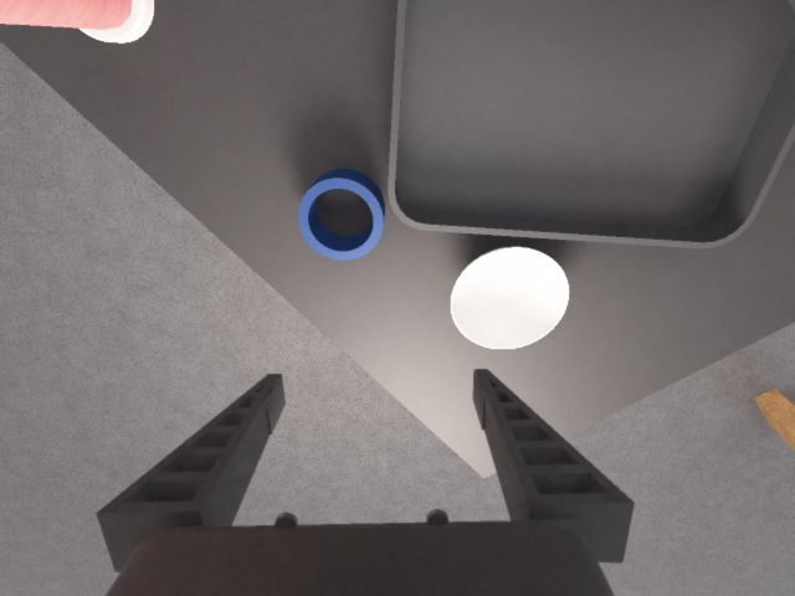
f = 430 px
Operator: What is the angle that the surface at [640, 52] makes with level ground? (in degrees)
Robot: 0°
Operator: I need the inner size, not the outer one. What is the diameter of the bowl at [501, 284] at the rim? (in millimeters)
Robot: 143 millimeters
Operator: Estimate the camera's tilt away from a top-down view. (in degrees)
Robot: 29°
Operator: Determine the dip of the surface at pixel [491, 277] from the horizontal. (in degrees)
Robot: 0°
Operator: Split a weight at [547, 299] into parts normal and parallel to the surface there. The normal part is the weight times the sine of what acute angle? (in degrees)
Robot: 38°
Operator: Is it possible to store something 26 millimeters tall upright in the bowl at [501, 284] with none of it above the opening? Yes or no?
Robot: yes
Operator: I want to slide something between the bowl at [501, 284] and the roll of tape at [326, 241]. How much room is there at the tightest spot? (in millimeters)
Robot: 107 millimeters
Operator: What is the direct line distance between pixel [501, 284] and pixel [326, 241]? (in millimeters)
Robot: 243 millimeters
